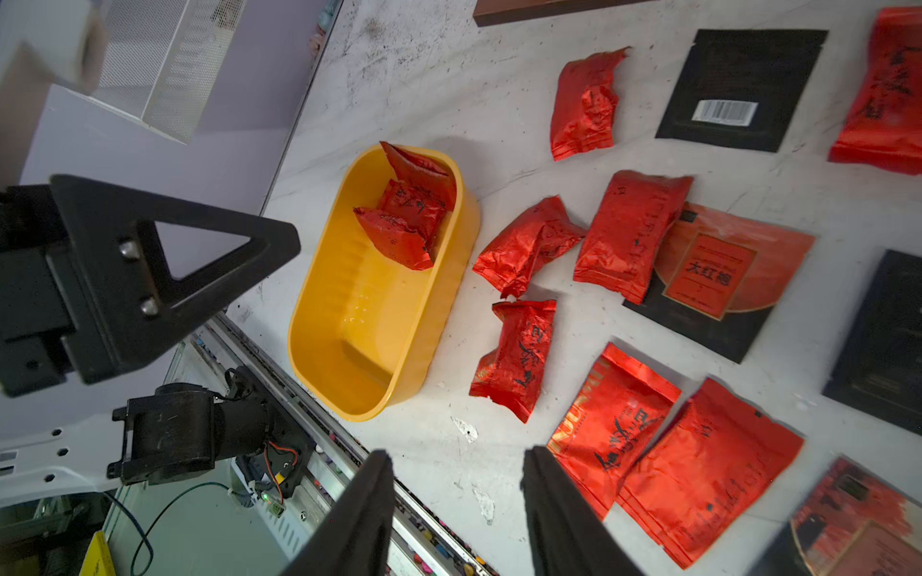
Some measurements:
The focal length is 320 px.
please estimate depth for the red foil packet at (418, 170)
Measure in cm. approximately 30.3 cm
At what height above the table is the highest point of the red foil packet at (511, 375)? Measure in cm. approximately 4.4 cm
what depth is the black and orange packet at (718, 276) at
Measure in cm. approximately 22.7 cm
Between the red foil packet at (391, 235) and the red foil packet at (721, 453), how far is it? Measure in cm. approximately 29.4 cm
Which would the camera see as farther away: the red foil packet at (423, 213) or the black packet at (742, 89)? the red foil packet
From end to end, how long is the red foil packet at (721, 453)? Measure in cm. approximately 10.4 cm
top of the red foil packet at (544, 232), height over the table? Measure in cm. approximately 3.5 cm
